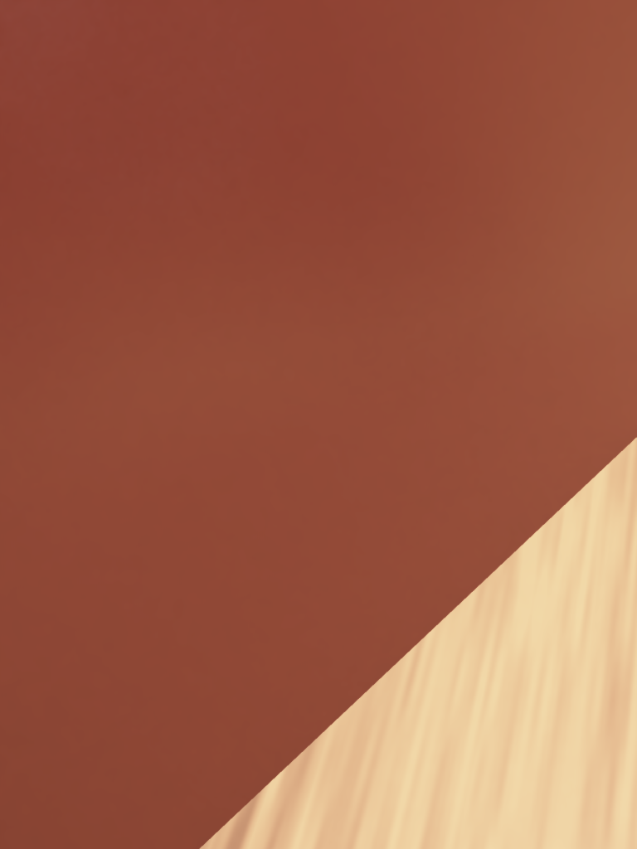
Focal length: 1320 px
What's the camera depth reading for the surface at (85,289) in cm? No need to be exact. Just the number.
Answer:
21
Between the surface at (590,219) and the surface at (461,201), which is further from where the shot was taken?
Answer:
surface at (590,219)
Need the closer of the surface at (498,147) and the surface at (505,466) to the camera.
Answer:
surface at (498,147)
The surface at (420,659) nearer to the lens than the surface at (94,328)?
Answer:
no
